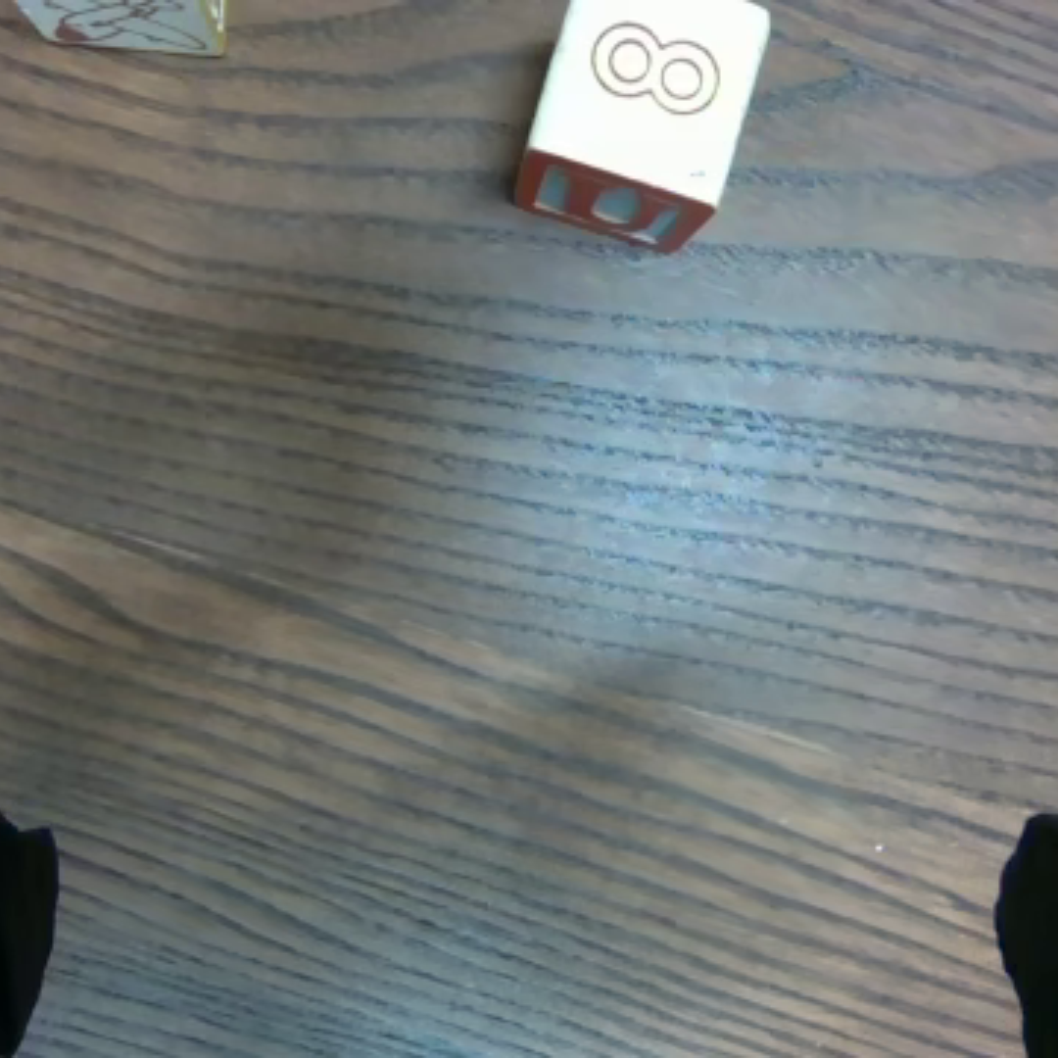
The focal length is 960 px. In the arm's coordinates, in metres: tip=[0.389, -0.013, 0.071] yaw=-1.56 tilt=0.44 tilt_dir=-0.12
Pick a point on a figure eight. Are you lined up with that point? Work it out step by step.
Figure eight: pixel (639, 113)
Going straight down, the gripper lands at: (459, 712)
Error right in the image: about 0.025 m
Error up in the image: about 0.096 m
Image right, in the arm's axes = (cos(yaw), sin(yaw)) = (cos(-1.56), sin(-1.56)) = (0.011, -1.000)
Image up, in the arm's axes = (-sin(yaw), cos(yaw)) = (1.000, 0.011)
Move = error right * image right + error up * image up = 0.025 * (0.011, -1.000) + 0.096 * (1.000, 0.011) = (0.096, -0.024) m
New position = tip + move = (0.389, -0.013) + (0.096, -0.024) = (0.485, -0.037) m
Length of the move = sqrt(0.096^2 + (-0.024)^2) = 0.099 m
Lined up (within 0.02 m)? 0.099 >= 0.02, so no
